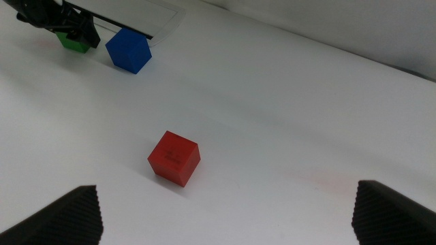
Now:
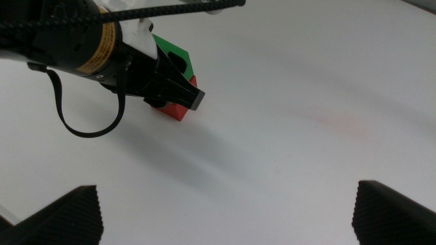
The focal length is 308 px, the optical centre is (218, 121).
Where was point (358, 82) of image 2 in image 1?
[354, 142]
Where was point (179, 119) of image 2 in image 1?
[182, 185]
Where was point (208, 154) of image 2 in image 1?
[212, 221]
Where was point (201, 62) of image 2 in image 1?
[203, 129]
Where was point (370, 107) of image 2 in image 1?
[369, 167]
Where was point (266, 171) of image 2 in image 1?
[272, 236]
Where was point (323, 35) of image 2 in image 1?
[317, 99]
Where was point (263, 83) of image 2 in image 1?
[263, 146]
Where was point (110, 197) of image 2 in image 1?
out of view
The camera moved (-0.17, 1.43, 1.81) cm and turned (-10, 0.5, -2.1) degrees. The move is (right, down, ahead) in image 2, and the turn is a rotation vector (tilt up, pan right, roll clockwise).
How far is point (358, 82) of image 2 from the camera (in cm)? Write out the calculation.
Same point in image 1: (354, 142)
Lens distortion: small
Corrected for the turn = (354, 142) rotated by (10, -0.5, 2.1) degrees = (351, 93)
Parallax in y = 93 - 82 = 11 px
Pixels from centre = 93 - 121 = -28 px
Depth = (focal length * move down - pixels from centre * move ahead) / parallax = (308 * 1.43 - (-28) * 1.81) / 11 = (440.44 - (-50.68)) / 11 = 491.12 / 11 = 44.6 cm
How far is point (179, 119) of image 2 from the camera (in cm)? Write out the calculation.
Same point in image 1: (182, 185)
Lens distortion: small
Corrected for the turn = (182, 185) rotated by (10, -0.5, 2.1) degrees = (179, 129)
Parallax in y = 129 - 119 = 10 px
Pixels from centre = 129 - 121 = 8 px
Depth = (focal length * move down - pixels from centre * move ahead) / parallax = (308 * 1.43 - 8 * 1.81) / 10 = (440.44 - 14.48) / 10 = 425.96 / 10 = 42.6 cm
